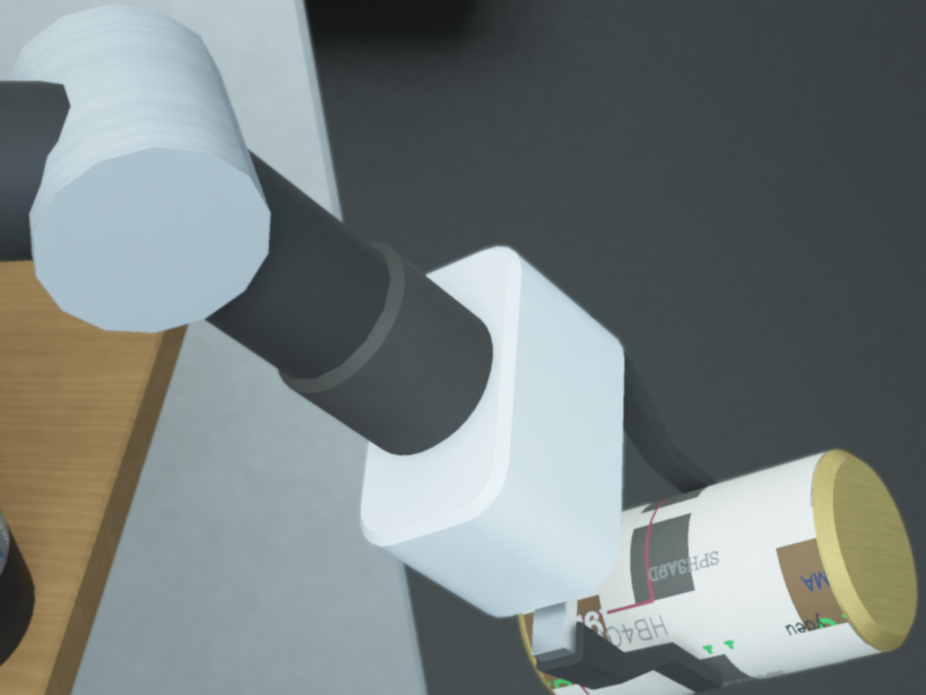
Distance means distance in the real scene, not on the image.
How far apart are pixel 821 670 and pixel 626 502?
303 millimetres

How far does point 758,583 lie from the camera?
500 mm

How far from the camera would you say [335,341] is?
1.332 ft

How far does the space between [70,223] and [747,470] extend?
160.3 centimetres

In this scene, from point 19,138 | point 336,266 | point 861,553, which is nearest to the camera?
point 19,138

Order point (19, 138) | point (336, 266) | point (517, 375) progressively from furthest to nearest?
point (517, 375)
point (336, 266)
point (19, 138)

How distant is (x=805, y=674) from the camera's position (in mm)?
1692

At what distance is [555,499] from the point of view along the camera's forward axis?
43.5cm

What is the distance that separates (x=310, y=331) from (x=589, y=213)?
1844 mm

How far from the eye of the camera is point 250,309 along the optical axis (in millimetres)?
392

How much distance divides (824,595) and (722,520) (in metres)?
0.04

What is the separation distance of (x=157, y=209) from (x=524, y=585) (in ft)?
0.53

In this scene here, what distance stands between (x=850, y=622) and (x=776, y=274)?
165.7 cm

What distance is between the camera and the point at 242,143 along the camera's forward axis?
0.38 m

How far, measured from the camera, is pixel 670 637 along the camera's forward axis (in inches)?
20.48

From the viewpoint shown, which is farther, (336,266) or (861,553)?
(861,553)

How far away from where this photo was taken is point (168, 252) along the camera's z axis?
0.36 metres

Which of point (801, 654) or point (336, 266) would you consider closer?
point (336, 266)

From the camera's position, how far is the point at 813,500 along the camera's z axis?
0.49 m

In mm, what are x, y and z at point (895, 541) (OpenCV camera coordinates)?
(142, 64, 526)

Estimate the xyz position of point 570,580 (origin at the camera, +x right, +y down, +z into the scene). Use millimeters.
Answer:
(30, 65, 448)

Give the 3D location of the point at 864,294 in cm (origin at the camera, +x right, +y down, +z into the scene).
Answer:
(52.0, -6.9, 207.2)
